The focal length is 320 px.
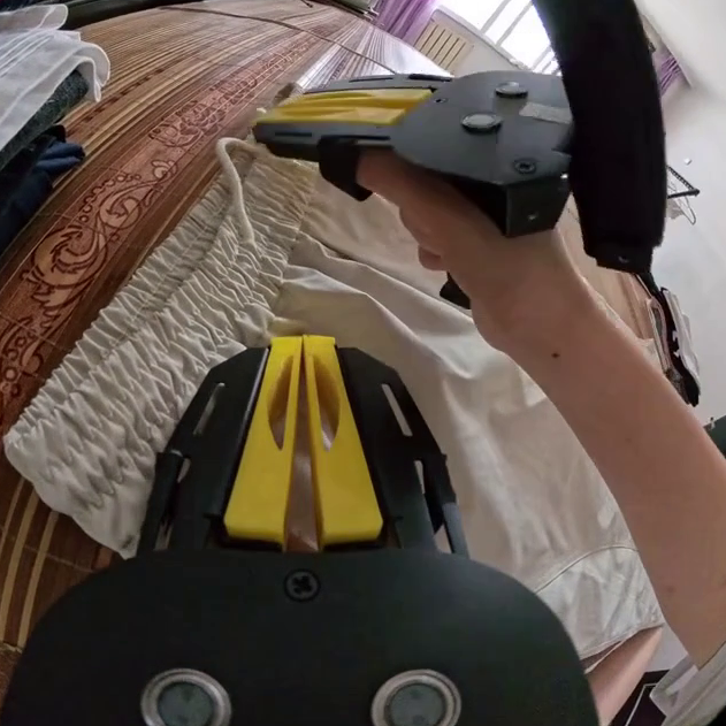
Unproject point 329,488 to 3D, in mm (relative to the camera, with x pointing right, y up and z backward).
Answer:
(-7, -29, -72)

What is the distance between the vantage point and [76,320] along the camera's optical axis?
0.172 m

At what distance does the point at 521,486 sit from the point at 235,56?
0.850 metres

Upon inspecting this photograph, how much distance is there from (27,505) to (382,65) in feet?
4.387

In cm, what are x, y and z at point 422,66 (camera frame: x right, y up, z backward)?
(37.8, 144.4, -120.4)

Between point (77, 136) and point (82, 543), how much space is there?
1.369 feet

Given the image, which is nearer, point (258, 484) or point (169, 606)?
point (169, 606)

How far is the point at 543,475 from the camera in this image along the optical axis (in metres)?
0.362

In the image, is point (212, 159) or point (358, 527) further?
point (212, 159)

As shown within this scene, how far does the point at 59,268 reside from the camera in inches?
6.79

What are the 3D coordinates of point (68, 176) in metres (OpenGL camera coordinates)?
(-0.281, 0.183, -0.196)

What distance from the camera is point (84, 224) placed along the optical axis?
194mm

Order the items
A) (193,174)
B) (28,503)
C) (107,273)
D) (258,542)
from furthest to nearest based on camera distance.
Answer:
(193,174), (107,273), (28,503), (258,542)

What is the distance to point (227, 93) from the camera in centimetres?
36.0

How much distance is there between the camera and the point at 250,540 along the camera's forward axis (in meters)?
0.062

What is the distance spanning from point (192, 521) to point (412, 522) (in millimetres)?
48

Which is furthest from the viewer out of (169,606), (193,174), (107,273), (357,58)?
(357,58)

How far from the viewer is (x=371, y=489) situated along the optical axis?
74 mm

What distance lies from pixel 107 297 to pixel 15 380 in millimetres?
94

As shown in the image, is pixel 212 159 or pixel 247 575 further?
pixel 212 159

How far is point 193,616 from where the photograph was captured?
0.040 meters

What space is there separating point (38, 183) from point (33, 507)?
0.859ft

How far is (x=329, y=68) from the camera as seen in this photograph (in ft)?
1.922
